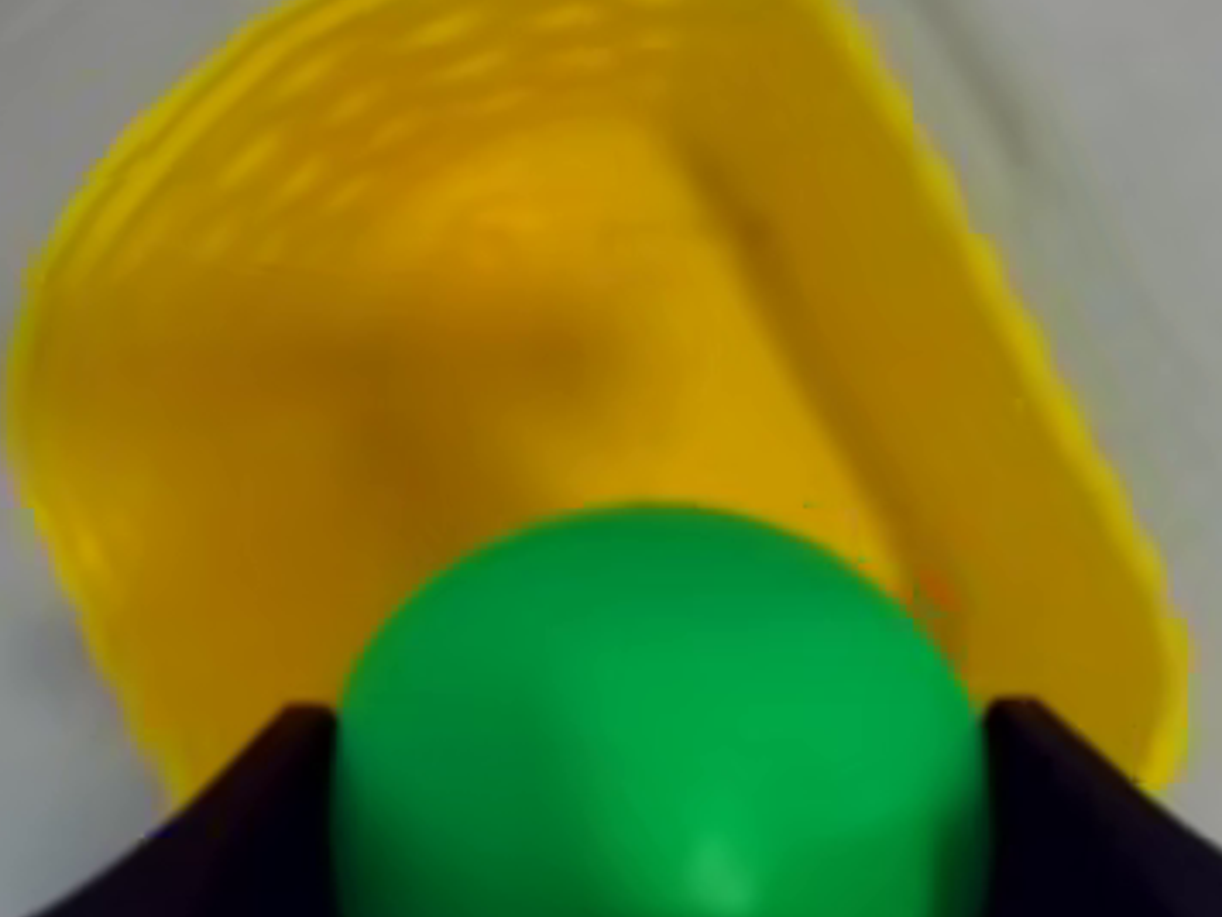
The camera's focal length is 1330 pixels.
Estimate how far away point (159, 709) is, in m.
0.259
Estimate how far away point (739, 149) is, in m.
0.304
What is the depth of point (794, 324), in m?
0.317
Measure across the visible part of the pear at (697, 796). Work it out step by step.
Real span: about 6.1 cm
Edges: (334, 796), (986, 796)
Span in pixels = 986 - 334 = 652 px
